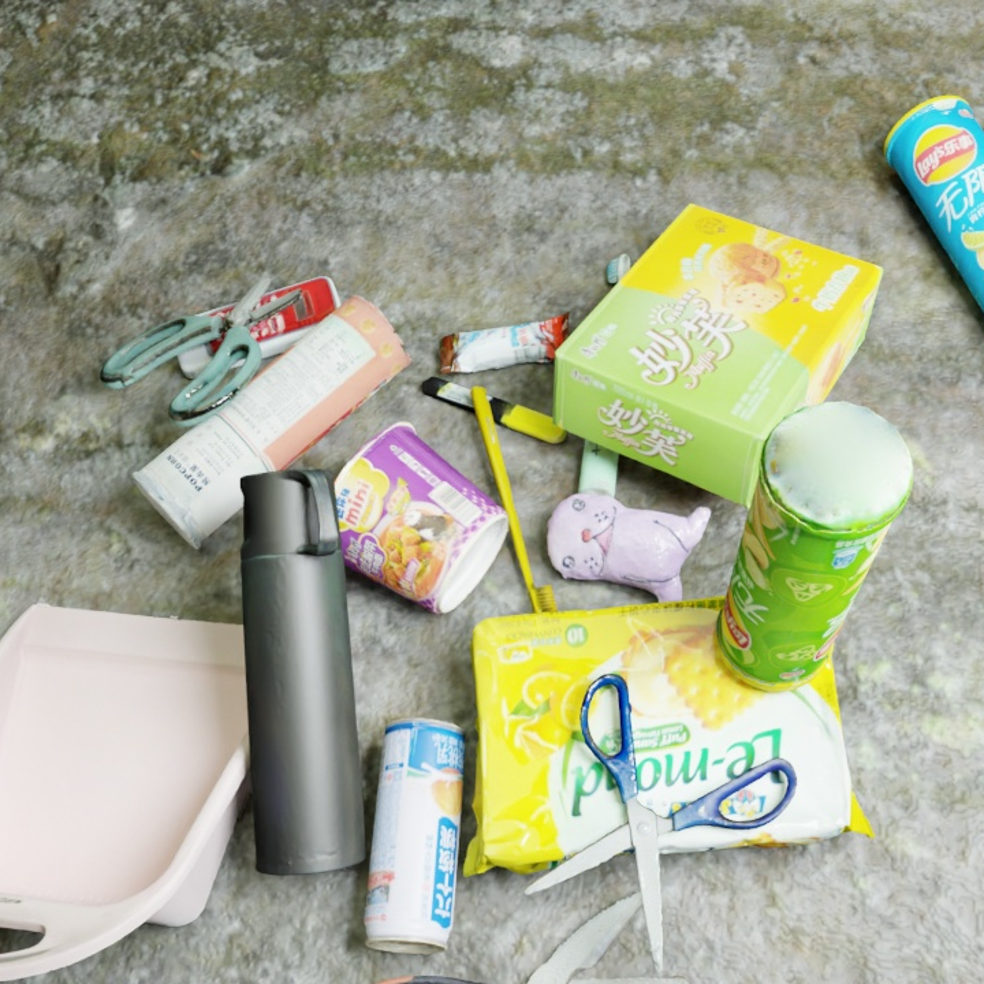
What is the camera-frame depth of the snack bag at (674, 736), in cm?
78.1
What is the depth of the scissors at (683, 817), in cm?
71.8
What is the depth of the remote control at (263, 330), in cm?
100.4
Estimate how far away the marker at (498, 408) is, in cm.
94.4
